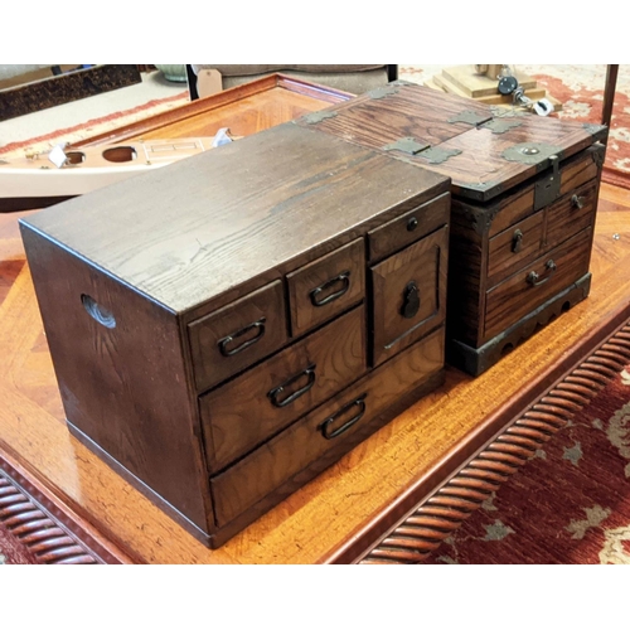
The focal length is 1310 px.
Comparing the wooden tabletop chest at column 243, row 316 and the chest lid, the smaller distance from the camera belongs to the wooden tabletop chest.
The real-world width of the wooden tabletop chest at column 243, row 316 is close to 0.4 m.
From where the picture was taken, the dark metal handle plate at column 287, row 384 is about 1.6 m away.
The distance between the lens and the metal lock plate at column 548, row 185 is 1.9 m.
